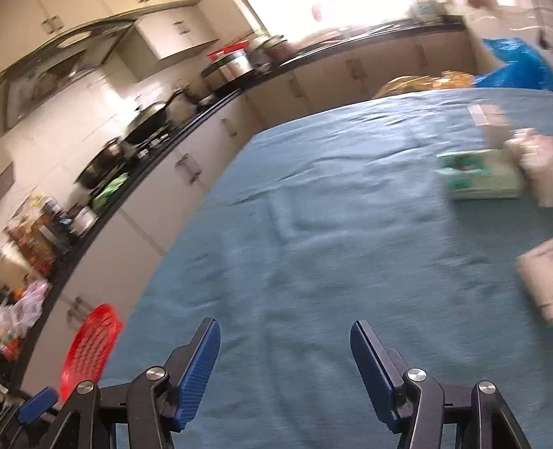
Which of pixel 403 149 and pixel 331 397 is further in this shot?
pixel 403 149

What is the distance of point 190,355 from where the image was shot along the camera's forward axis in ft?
0.27

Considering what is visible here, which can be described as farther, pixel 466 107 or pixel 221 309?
pixel 466 107

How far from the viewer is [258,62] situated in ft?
5.53

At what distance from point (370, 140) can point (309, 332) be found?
26.7cm

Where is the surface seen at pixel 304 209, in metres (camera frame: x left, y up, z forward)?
(-0.030, 0.017, 0.275)

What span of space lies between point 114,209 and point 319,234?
872 mm

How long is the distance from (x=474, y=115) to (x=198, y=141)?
120.4cm

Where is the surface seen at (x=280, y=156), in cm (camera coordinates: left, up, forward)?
(-0.6, 11.3, 41.4)

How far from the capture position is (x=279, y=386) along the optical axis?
144mm

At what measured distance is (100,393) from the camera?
0.06m

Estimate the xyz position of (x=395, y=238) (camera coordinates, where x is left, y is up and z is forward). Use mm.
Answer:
(-95, -9, 188)

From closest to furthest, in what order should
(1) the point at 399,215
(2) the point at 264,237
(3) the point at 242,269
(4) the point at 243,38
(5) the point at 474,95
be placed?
1. (1) the point at 399,215
2. (3) the point at 242,269
3. (2) the point at 264,237
4. (5) the point at 474,95
5. (4) the point at 243,38

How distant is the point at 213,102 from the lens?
149.2 cm

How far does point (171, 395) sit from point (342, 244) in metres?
0.18

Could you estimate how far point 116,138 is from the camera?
3.169 feet

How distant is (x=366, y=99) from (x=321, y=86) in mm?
271

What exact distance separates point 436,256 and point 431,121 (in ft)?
0.78

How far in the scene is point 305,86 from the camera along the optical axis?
1.38 meters

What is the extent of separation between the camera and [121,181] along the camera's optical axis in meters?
0.93

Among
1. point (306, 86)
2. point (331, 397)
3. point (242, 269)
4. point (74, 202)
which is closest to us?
point (331, 397)

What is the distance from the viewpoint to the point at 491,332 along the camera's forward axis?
0.10 metres

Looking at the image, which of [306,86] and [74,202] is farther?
[306,86]
